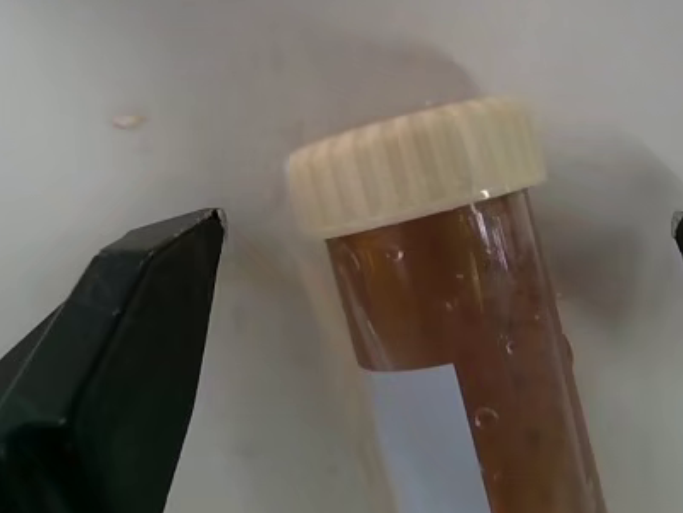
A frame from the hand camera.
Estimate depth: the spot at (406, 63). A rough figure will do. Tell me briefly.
In this image, the depth of the spot at (406, 63) is roughly 11 centimetres.

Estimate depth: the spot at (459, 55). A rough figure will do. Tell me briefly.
In this image, the depth of the spot at (459, 55) is roughly 11 centimetres.

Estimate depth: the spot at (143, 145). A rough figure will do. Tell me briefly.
In this image, the depth of the spot at (143, 145) is roughly 11 centimetres.

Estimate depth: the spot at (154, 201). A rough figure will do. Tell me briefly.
In this image, the depth of the spot at (154, 201) is roughly 11 centimetres.

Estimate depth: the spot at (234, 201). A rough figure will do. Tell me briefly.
In this image, the depth of the spot at (234, 201) is roughly 11 centimetres.

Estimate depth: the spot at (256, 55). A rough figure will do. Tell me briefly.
In this image, the depth of the spot at (256, 55) is roughly 11 centimetres.

